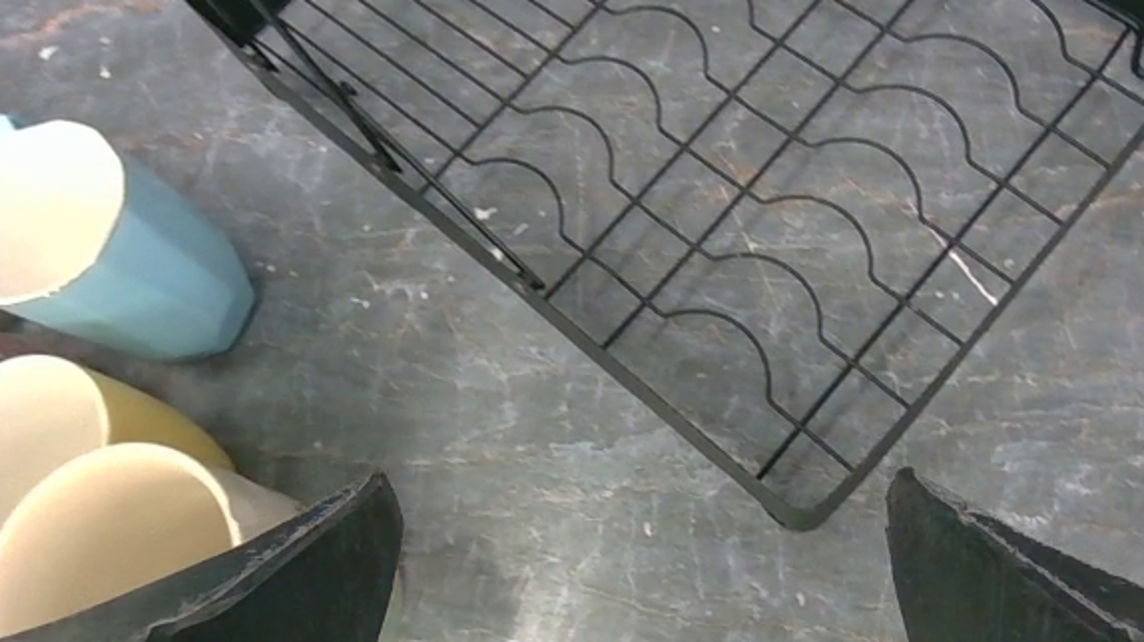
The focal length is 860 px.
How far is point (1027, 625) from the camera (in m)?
0.094
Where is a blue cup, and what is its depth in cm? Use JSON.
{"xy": [74, 244], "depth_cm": 34.1}
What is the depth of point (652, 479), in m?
0.390
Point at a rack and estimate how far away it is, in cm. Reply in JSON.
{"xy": [762, 130], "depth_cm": 41.7}
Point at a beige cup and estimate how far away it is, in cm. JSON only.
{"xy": [134, 513], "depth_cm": 30.2}
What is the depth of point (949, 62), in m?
0.408
